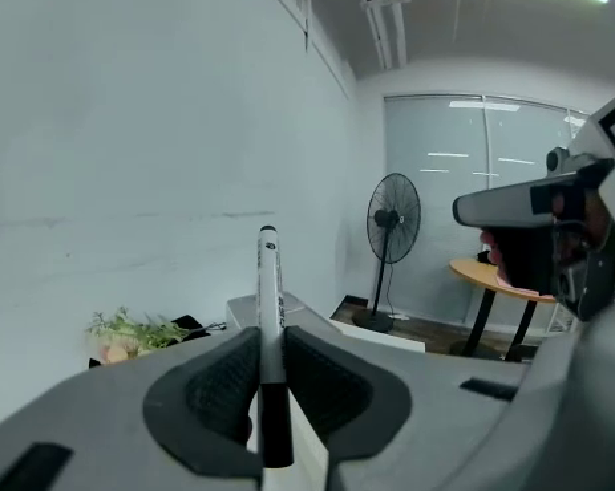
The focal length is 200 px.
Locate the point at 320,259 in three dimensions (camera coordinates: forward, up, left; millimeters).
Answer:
(1426, -98, -94)

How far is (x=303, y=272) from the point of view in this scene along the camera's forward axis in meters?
1.183

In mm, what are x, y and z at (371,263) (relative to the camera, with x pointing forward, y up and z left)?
(2302, -206, -728)

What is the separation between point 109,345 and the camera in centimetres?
23.7

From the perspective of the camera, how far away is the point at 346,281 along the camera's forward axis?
2.450 m

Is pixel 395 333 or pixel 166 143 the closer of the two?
pixel 166 143

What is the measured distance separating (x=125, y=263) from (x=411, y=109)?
8.782ft

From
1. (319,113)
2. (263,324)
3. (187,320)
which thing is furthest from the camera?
(319,113)

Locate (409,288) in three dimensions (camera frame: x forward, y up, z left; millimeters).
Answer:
(2182, -483, -1144)

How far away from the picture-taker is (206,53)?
381 millimetres

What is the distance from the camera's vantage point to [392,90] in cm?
188.7

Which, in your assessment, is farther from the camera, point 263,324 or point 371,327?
point 371,327

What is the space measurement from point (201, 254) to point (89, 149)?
1.239ft

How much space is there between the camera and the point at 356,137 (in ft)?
6.740

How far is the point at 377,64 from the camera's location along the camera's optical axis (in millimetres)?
1865

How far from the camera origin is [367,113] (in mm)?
2050

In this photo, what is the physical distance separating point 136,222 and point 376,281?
2.346 metres

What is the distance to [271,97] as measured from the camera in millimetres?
682

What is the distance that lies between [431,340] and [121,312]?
2339 millimetres

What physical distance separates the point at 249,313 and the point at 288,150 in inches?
28.37

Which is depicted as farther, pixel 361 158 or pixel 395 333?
pixel 361 158

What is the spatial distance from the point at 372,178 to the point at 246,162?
185.9cm

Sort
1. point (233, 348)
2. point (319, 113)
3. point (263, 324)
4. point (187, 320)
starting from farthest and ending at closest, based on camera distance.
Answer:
point (319, 113) > point (187, 320) > point (263, 324) > point (233, 348)
